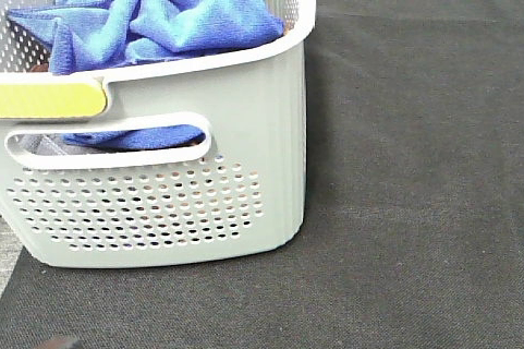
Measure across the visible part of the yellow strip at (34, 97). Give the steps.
True size ≈ 2.1 cm
Opposite edges: (34, 82), (34, 119)
Size in the image = 119 − 82 = 37 px
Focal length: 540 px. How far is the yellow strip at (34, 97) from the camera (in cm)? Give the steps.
Depth = focal length × true size / size in the image = 540 × 2.1 / 37 = 30.6 cm
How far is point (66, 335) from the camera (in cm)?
41.0
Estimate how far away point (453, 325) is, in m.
0.404
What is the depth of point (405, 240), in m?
0.458
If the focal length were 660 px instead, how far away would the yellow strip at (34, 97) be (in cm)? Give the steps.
Depth = focal length × true size / size in the image = 660 × 2.1 / 37 = 37.5 cm
